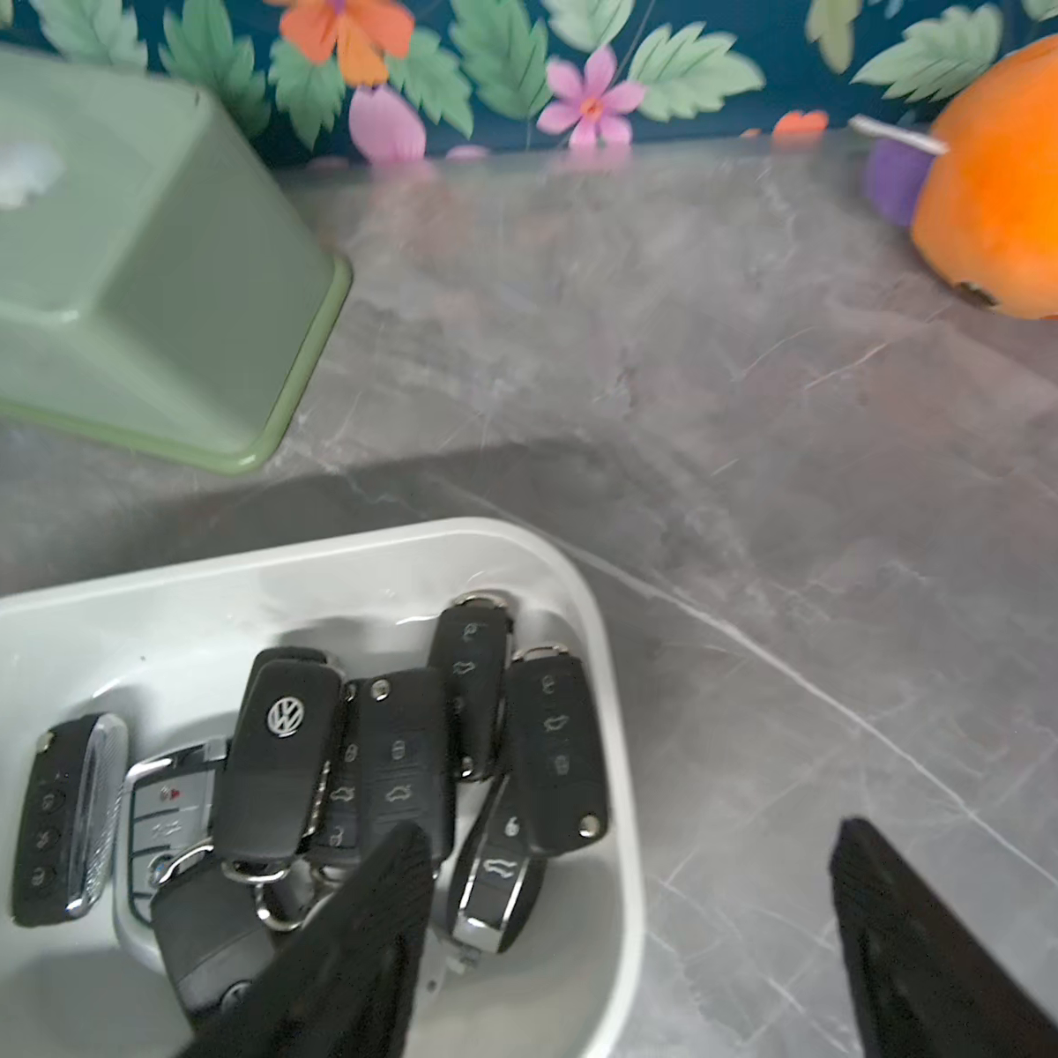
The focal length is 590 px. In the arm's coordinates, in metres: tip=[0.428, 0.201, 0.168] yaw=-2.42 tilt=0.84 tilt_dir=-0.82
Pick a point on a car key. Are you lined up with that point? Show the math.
Car key: pixel (555, 755)
Spot straight below the gripper: (624, 815)
Offset right in the image ≈ -0.024 m
Offset up in the image ≈ 0.016 m
Image right, in the arm's axes = (cos(yaw), sin(yaw)) = (cos(-2.42), sin(-2.42)) = (-0.751, -0.661)
Image up, in the arm's axes = (-sin(yaw), cos(yaw)) = (0.661, -0.751)
Move = offset right × image right + offset up × image up = -0.024 × (-0.751, -0.661) + 0.016 × (0.661, -0.751) = (0.029, 0.004) m
New position = tip + move = (0.428, 0.201) + (0.029, 0.004) = (0.457, 0.205) m
Length of the move = √(0.029² + 0.004²) = 0.029 m
Lined up (within 0.02 m)? 0.029 ≥ 0.02, so no
